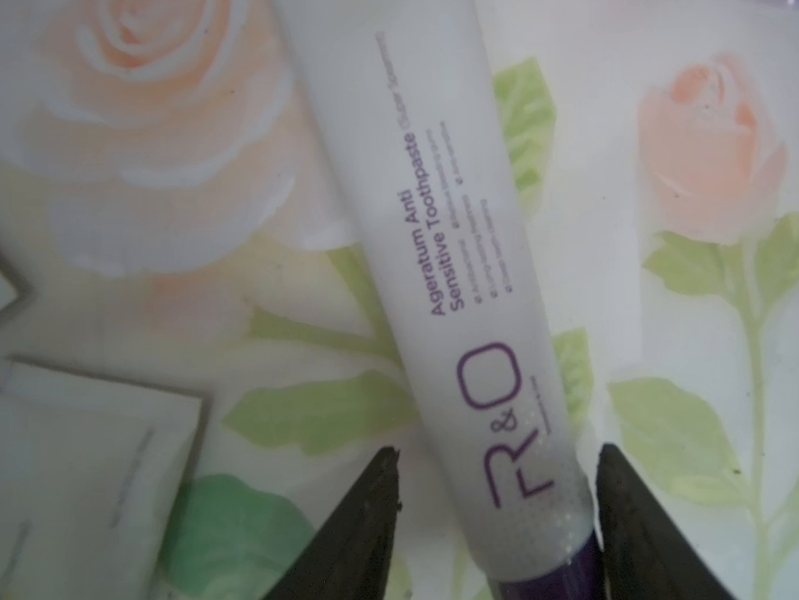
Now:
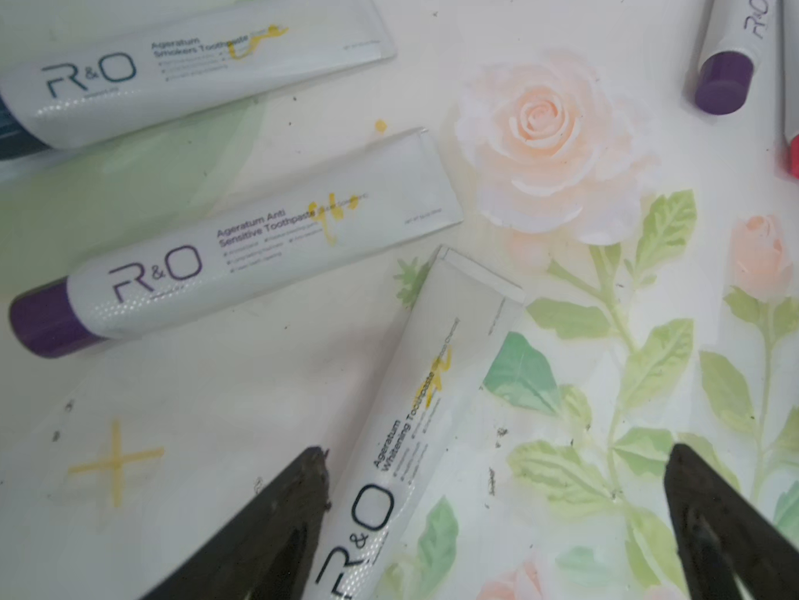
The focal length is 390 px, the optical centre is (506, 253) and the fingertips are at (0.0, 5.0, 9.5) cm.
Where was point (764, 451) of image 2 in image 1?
[769, 523]
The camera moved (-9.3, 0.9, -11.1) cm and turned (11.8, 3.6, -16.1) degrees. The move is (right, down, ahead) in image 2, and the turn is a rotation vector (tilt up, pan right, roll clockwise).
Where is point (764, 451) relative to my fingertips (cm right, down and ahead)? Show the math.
Match in image 1: (769, 523)
Lens distortion: small
With the camera's turn undone = (769, 523) rotated by (-11.8, -3.6, 16.1) degrees = (675, 725)
Disparity in y = 725 - 451 = 274 px
Pixels from centre = 725 - 253 = 472 px
Depth = (focal length * move down - pixels from centre * move ahead) / disparity = (390 * 0.9 - 472 * (-11.1)) / 274 = (351 - (-5239.2)) / 274 = 5590.2 / 274 = 20.4 cm
Right of the camera ≈ 13.6 cm
Down from the camera ≈ 9.7 cm
Offset = (right, down, depth) - fingertips = (13.6, 9.7, 20.4) - (0.0, 5.0, 9.5) = (13.6, 4.7, 10.9) cm
Between the fingers? no
